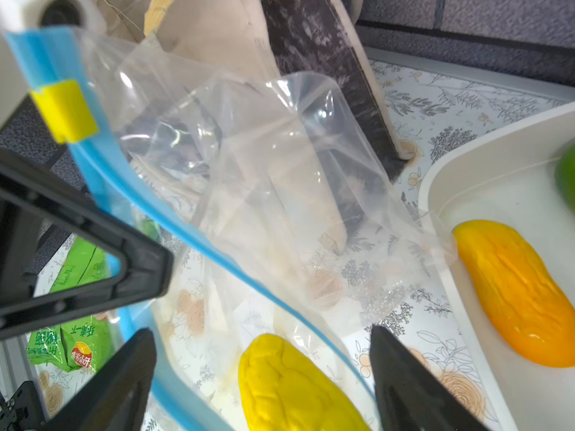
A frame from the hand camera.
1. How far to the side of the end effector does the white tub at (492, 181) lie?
Right 256 millimeters
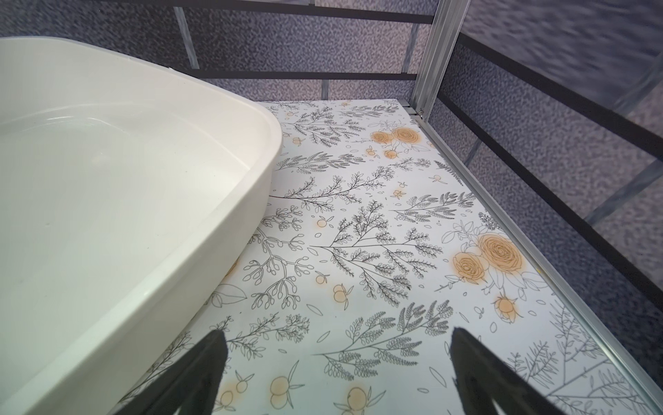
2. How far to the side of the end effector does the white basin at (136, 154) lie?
Left 208 millimeters
